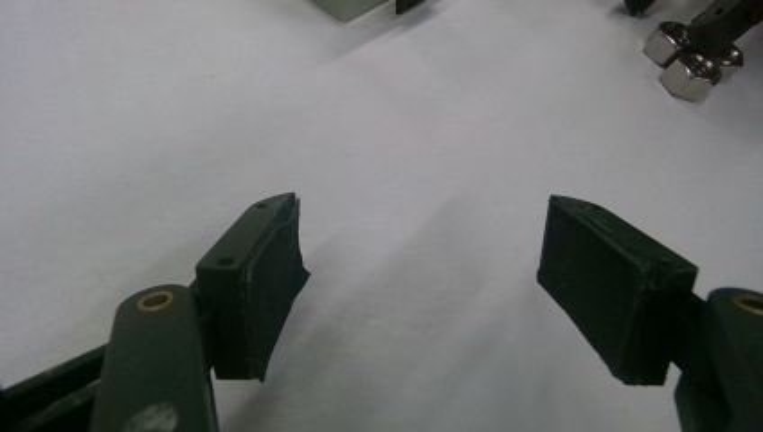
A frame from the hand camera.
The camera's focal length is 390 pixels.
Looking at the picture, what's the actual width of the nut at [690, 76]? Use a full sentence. A grasp on the nut at [690, 76] requires a jaw opening of about 2.0 centimetres.
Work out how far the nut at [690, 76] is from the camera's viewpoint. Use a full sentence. From the lens, the nut at [690, 76] is about 18.0 centimetres away.
